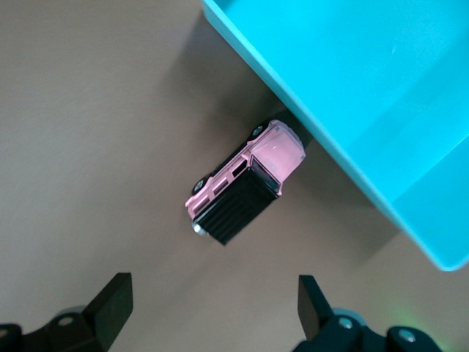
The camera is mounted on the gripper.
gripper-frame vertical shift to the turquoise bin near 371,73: 151 mm up
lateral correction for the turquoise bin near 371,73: right
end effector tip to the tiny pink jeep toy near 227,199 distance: 97 mm
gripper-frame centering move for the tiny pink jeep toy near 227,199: 4 mm to the right, 29 mm up
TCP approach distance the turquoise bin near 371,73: 145 mm
